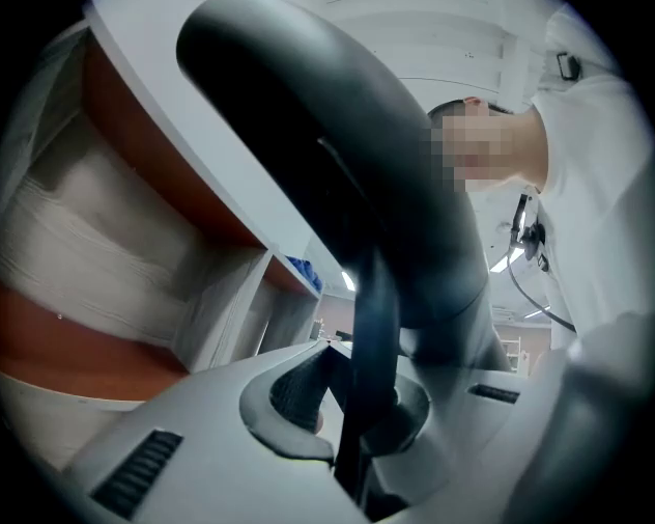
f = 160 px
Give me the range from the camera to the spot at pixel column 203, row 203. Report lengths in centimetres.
Looks like 13 centimetres.
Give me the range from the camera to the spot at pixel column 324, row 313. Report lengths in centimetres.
Looks like 509 centimetres.
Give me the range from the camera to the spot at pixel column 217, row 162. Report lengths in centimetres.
Looks like 23 centimetres.
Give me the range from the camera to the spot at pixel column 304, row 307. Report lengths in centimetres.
Looks like 42 centimetres.
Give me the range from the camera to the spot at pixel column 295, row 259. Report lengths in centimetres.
Looks like 30 centimetres.
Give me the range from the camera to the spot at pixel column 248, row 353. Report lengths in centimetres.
Looks like 35 centimetres.
